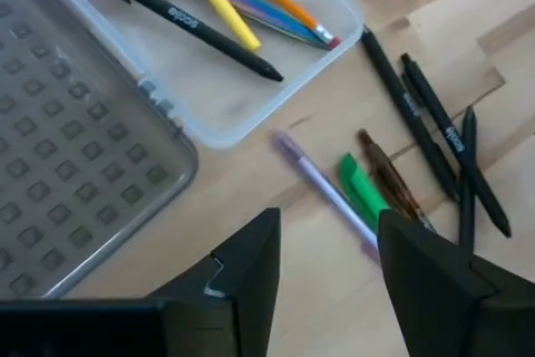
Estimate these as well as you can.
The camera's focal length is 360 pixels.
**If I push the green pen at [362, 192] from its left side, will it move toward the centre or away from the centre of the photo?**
away from the centre

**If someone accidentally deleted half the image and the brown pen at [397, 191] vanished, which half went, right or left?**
right

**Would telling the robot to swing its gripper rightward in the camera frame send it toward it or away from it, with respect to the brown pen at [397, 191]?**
toward it

